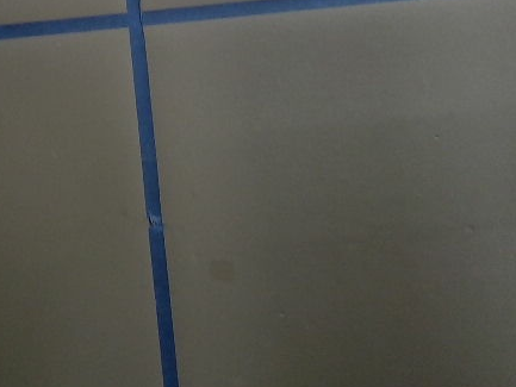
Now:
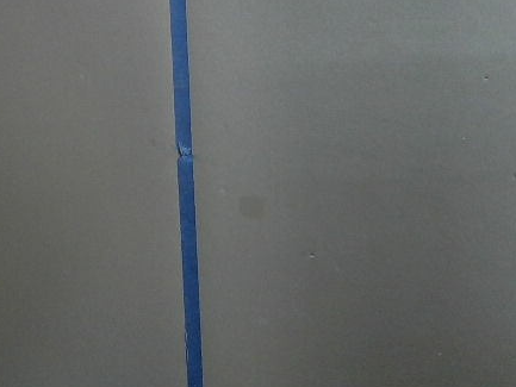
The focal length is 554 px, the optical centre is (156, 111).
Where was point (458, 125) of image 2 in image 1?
[413, 183]
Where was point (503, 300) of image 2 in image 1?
[468, 348]
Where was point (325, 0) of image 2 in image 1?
[280, 72]
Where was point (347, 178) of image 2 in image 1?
[311, 238]
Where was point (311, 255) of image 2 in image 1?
[282, 314]
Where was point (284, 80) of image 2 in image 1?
[245, 148]
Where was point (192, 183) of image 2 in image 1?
[164, 251]
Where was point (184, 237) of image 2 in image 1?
[158, 303]
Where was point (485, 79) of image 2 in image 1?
[435, 138]
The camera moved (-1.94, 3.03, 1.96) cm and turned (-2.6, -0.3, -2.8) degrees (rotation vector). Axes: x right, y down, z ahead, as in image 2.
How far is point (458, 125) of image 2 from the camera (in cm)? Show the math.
Same point in image 1: (413, 183)
Lens distortion: small
Corrected for the turn = (413, 183) rotated by (2.6, 0.3, 2.8) degrees = (412, 170)
Disparity in x = 412 − 458 = -46 px
Pixels from centre = 412 − 156 = 256 px
Depth = (focal length × move right − pixels from centre × move ahead) / disparity = (554 × (-1.94) − 256 × 1.96) / (-46) = (-1074.76 − 501.76) / (-46) = -1576.52 / (-46) = 34.3 cm
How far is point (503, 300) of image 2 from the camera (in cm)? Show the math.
Same point in image 1: (468, 348)
Lens distortion: small
Corrected for the turn = (468, 348) rotated by (2.6, 0.3, 2.8) degrees = (455, 334)
Disparity in x = 455 − 503 = -48 px
Pixels from centre = 455 − 156 = 299 px
Depth = (focal length × move right − pixels from centre × move ahead) / disparity = (554 × (-1.94) − 299 × 1.96) / (-48) = (-1074.76 − 586.04) / (-48) = -1660.8 / (-48) = 34.6 cm
